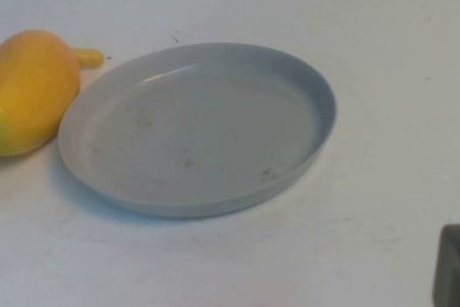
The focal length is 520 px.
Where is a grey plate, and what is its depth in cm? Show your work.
Location: (196, 129)
Edge pixels: (58, 130), (331, 130)
Span in pixels = 331 - 58 = 273 px
True span ~ 18.0 cm
Distance = focal length * true span / span in pixels = 520 * 18.0 / 273 = 34.3 cm
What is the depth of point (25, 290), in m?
0.272
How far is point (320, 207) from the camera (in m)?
0.311
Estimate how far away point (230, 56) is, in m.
0.420
